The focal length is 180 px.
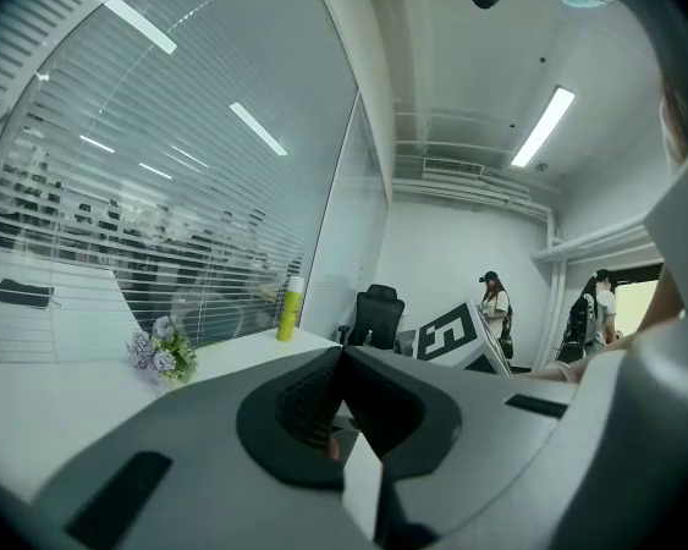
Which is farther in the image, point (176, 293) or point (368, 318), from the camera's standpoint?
point (368, 318)

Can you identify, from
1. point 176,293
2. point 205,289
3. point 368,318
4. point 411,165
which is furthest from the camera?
point 411,165

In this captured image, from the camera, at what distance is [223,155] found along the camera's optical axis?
1.190 feet

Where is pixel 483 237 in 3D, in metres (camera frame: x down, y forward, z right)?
(-0.600, 2.716, 2.396)

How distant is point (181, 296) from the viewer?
0.361 metres

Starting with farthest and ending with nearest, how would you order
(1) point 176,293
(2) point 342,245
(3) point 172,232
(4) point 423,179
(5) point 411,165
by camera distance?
(5) point 411,165, (4) point 423,179, (2) point 342,245, (1) point 176,293, (3) point 172,232

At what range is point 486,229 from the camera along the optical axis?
2707 mm

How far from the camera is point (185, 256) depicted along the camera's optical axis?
350mm

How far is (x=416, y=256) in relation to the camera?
2.947 metres

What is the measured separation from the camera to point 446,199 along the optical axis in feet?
9.558

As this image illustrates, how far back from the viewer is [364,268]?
7.022ft

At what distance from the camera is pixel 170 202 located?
0.932ft

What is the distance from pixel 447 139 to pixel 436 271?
2110mm

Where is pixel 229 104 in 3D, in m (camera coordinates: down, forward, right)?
(-0.437, 0.311, -0.295)

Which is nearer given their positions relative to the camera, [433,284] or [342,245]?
[342,245]

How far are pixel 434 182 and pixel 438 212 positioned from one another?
0.582 metres

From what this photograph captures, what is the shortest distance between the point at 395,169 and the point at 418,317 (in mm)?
2556

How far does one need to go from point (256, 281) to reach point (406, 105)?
2.899 metres

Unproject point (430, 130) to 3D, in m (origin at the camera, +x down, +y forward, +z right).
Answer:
(-2.113, 2.126, 1.314)

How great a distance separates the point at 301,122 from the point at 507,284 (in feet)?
11.885

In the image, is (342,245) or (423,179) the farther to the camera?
(423,179)

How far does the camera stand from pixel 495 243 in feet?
8.712

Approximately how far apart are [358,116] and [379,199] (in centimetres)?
115.7
